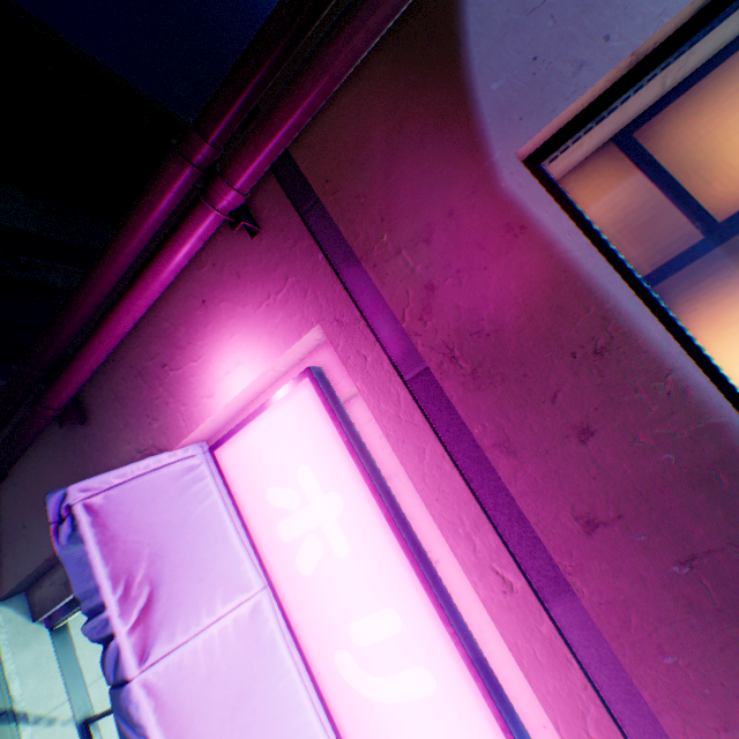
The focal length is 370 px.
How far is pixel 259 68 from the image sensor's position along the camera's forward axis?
2086 mm

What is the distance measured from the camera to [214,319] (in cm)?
270

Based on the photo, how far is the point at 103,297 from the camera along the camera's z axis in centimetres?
289

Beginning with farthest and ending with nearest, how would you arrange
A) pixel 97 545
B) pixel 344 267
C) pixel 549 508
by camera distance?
pixel 97 545
pixel 344 267
pixel 549 508

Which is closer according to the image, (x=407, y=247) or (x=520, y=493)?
(x=520, y=493)

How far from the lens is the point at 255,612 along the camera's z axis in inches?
106

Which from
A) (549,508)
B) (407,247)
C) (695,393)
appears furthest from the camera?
(407,247)

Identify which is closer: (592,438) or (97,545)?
(592,438)

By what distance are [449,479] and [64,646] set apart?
18.4 feet

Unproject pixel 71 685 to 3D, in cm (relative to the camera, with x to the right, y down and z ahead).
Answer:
(-352, 372, 436)

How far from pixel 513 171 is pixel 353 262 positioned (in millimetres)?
944

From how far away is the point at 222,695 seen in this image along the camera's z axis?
2432 mm

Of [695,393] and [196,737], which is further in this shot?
[196,737]

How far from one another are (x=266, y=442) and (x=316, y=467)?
44 centimetres

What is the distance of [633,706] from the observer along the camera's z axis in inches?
62.4

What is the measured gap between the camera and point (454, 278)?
1927 mm

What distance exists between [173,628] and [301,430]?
5.13ft

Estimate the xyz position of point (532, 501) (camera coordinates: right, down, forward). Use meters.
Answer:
(0.78, 0.63, 1.76)

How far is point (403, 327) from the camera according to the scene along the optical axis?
205cm

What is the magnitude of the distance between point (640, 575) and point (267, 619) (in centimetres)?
240

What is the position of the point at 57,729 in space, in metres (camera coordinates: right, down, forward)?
(-3.46, 3.99, 4.10)

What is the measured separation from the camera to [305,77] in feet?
6.23

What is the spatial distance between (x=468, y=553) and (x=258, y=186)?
260 centimetres
